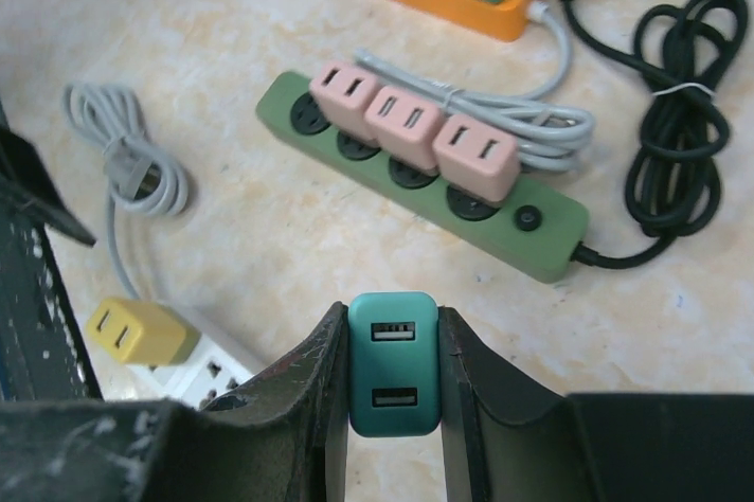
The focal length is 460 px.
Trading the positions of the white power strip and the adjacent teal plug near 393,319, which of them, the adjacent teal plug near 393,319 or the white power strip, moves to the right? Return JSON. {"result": "the white power strip"}
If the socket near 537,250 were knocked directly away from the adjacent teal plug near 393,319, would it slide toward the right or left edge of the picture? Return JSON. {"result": "right"}
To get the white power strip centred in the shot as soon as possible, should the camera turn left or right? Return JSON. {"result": "left"}
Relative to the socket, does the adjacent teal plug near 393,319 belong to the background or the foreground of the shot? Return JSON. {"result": "the foreground"}
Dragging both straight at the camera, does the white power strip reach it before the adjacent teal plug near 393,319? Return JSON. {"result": "no"}
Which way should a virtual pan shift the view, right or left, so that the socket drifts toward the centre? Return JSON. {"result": "right"}
